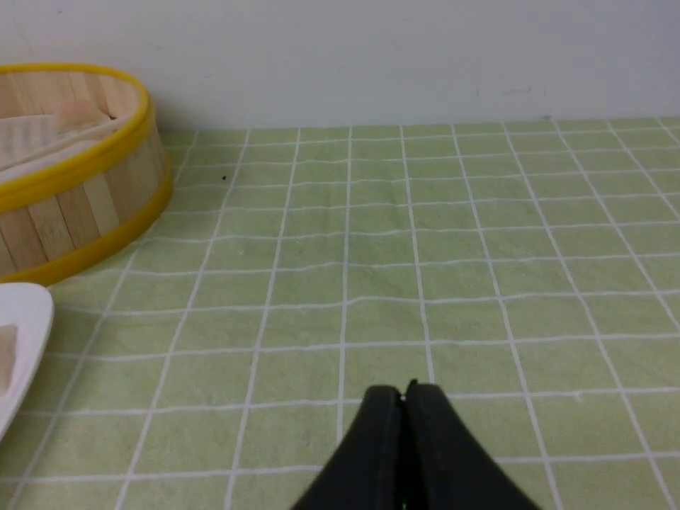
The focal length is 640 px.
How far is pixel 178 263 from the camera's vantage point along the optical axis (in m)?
0.435

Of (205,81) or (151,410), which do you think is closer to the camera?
(151,410)

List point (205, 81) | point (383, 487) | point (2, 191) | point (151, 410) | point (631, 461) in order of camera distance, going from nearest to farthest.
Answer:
point (383, 487) → point (631, 461) → point (151, 410) → point (2, 191) → point (205, 81)

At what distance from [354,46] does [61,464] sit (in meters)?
0.405

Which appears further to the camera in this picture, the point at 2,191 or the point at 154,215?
the point at 154,215

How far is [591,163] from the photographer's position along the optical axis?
516 millimetres

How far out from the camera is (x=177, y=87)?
597 millimetres

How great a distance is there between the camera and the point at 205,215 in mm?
484

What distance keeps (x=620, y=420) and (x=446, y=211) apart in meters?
0.211

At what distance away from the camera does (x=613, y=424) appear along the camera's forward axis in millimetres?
295

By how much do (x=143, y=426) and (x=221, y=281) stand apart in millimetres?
118

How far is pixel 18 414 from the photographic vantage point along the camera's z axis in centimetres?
33.2

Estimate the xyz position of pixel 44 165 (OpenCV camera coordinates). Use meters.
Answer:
(-0.220, -0.067, 0.499)

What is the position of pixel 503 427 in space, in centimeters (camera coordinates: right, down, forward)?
(7.7, 8.2, 29.9)

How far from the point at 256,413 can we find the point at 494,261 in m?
0.185

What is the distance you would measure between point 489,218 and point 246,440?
0.242 metres

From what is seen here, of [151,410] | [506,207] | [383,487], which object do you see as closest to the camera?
[383,487]

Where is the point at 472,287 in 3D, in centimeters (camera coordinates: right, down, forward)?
(8.1, 2.0, 39.0)

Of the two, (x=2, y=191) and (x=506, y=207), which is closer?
(x=2, y=191)

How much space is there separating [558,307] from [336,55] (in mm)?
316

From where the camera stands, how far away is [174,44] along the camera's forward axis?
57.4 centimetres

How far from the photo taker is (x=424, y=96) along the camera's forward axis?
0.584 metres

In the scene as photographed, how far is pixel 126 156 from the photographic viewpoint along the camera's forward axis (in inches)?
17.51
